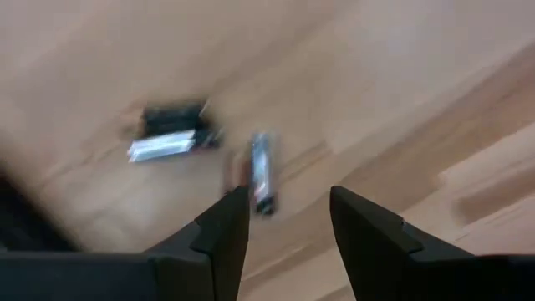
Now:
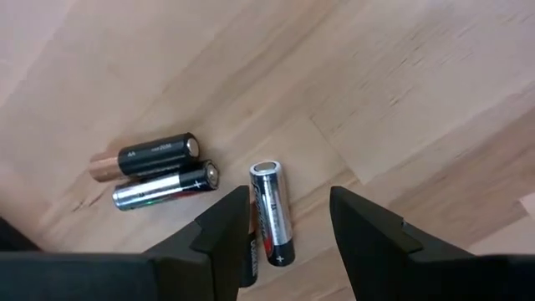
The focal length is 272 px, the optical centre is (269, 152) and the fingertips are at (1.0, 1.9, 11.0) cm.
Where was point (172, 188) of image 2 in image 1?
[182, 147]
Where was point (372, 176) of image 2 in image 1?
[342, 147]
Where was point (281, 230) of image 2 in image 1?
[267, 187]
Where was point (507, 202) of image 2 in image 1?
[433, 174]
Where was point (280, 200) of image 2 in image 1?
[270, 162]
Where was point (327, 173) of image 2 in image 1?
[309, 143]
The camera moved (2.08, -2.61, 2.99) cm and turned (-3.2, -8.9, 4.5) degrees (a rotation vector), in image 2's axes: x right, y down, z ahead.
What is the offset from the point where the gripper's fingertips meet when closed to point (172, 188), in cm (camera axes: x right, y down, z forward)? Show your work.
Match in image 1: (182, 147)
Lens distortion: small
Without the rotation = (182, 147) rotated by (3.2, 8.9, -4.5) degrees = (226, 137)
Disparity in x = 226 - 172 = 54 px
Pixels from centre = 226 - 269 = -43 px
Depth = (focal length * move right - pixels from centre * move ahead) / disparity = (272 * 2.08 - (-43) * 2.99) / 54 = (565.76 - (-128.57)) / 54 = 694.33 / 54 = 12.9 cm
Right of the camera = (x - centre x) * depth / focal length = (172 - 269) * 12.9 / 272 = -4.6 cm
Down from the camera = (y - centre y) * depth / focal length = (188 - 152) * 12.9 / 272 = 1.7 cm
From the fingertips = (right, down, depth) - fingertips = (-4.6, 1.7, 12.9) - (1.0, 1.9, 11.0) = (-5.6, -0.2, 1.9) cm
Between the fingers? no
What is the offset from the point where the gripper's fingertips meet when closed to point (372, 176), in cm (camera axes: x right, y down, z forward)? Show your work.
Match in image 1: (342, 147)
Lens distortion: small
Without the rotation = (342, 147) rotated by (3.2, 8.9, -4.5) degrees = (389, 123)
Disparity in y = 123 - 176 = -53 px
Pixels from centre = 123 - 152 = -29 px
Depth = (focal length * move down - pixels from centre * move ahead) / disparity = (272 * (-2.61) - (-29) * 2.99) / (-53) = (-709.92 - (-86.71)) / (-53) = -623.21 / (-53) = 11.8 cm
Right of the camera = (x - centre x) * depth / focal length = (372 - 269) * 11.8 / 272 = 4.5 cm
Down from the camera = (y - centre y) * depth / focal length = (176 - 152) * 11.8 / 272 = 1.0 cm
From the fingertips = (right, down, depth) - fingertips = (4.5, 1.0, 11.8) - (1.0, 1.9, 11.0) = (3.5, -0.9, 0.8) cm
Between the fingers? maybe
